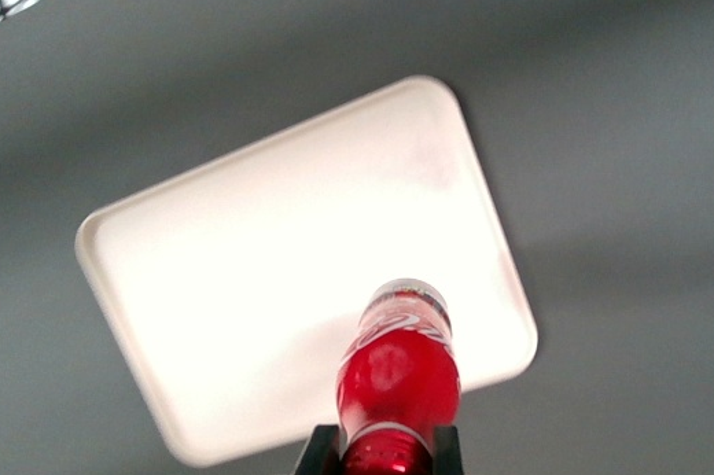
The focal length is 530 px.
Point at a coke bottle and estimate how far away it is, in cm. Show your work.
Position in the image: (396, 383)
Edge pixels: (338, 413), (456, 413)
Span in the image = 456 - 338 = 118 px
True span ≈ 4.0 cm
Distance from the camera = focal length * true span / span in the image = 530 * 4.0 / 118 = 18.0 cm
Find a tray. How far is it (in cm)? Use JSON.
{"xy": [213, 273], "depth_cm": 48.1}
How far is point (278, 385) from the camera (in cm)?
49.7
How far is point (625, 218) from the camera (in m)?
0.431
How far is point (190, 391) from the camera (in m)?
0.510
